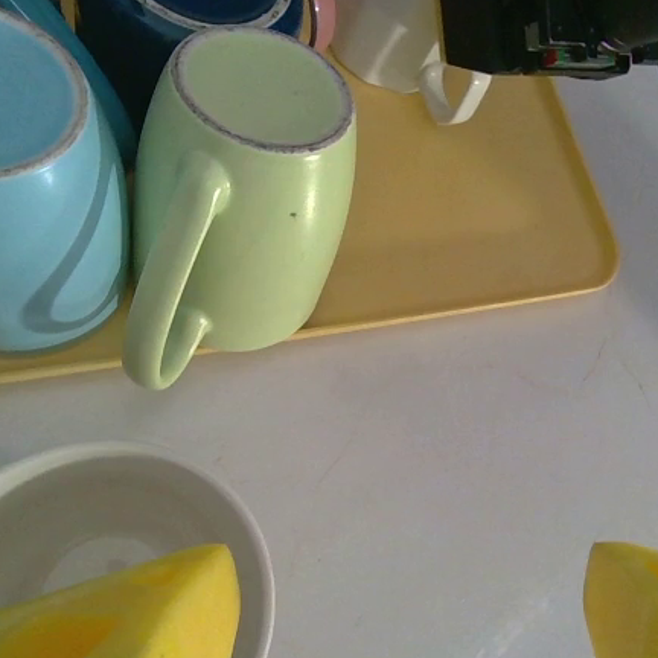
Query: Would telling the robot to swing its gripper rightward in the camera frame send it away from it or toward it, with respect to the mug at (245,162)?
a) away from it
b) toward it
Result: a
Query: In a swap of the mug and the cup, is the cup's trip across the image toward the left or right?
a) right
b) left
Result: b
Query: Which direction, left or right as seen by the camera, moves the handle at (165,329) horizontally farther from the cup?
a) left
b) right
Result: a
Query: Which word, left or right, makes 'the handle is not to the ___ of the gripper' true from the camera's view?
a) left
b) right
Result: b
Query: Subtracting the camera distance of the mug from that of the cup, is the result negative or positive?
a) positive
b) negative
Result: a
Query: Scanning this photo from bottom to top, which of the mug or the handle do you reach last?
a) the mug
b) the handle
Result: a
